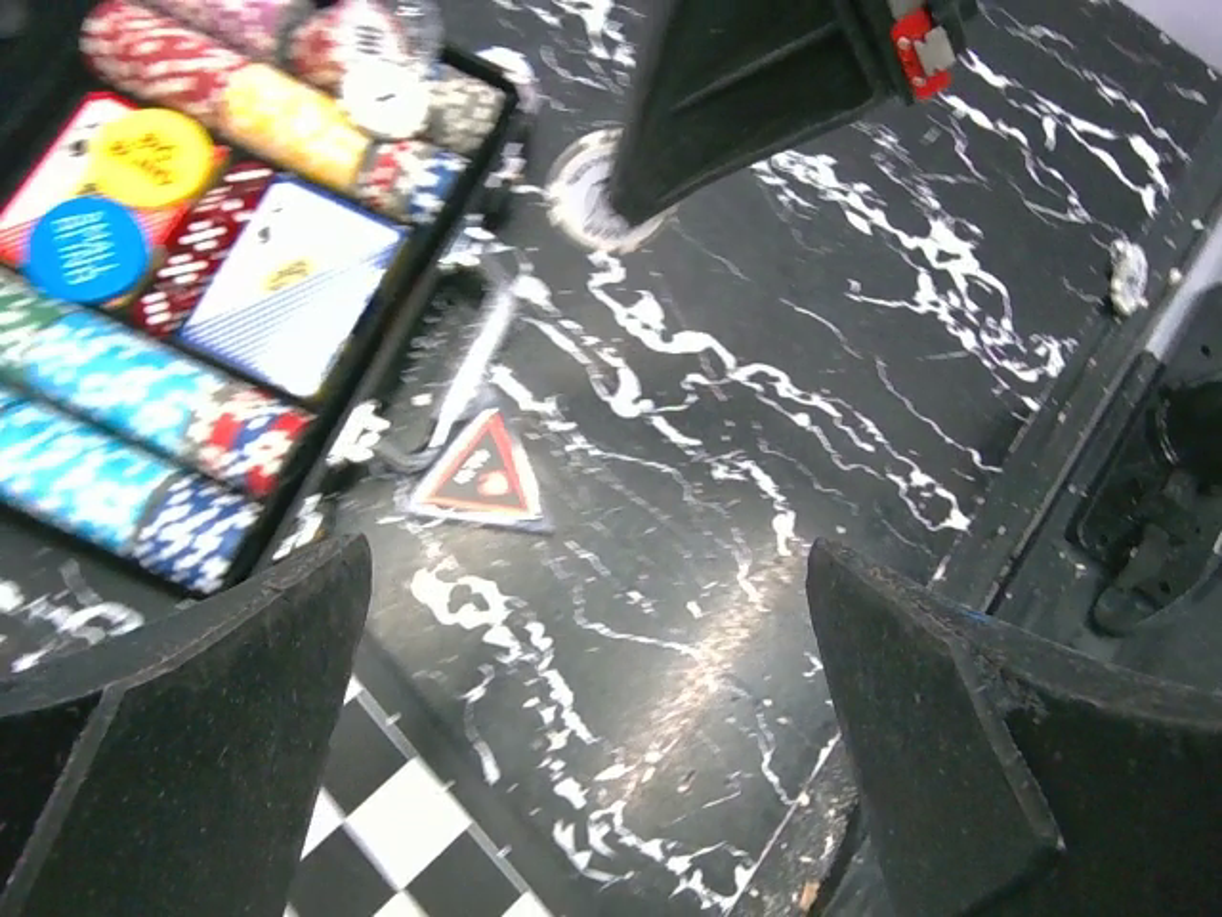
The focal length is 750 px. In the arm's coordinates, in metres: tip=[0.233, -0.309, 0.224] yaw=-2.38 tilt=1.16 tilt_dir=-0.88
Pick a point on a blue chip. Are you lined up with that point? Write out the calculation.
Blue chip: pixel (86, 247)
Going straight down, the gripper lands at: (526, 625)
Offset right in the picture ≈ -0.200 m
Offset up in the picture ≈ 0.157 m
Picture right, in the arm's axes = (cos(yaw), sin(yaw)) = (cos(-2.38), sin(-2.38)) = (-0.724, -0.690)
Picture up, in the arm's axes = (-sin(yaw), cos(yaw)) = (0.690, -0.724)
Move = offset right · picture right + offset up · picture up = -0.200 · (-0.724, -0.690) + 0.157 · (0.690, -0.724) = (0.253, 0.024) m
Goal = tip + move = (0.233, -0.309) + (0.253, 0.024) = (0.486, -0.285) m
Distance to move = √(0.253² + 0.024²) = 0.254 m
Lined up (within 0.02 m)? 0.254 ≥ 0.02, so no
